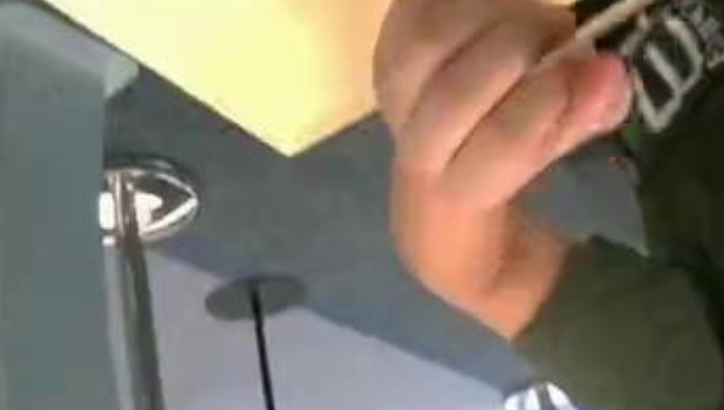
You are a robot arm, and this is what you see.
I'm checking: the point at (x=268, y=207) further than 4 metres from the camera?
no
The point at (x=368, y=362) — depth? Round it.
about 3.2 metres
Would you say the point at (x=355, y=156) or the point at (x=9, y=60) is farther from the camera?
the point at (x=355, y=156)
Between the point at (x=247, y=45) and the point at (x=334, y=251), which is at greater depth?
the point at (x=334, y=251)
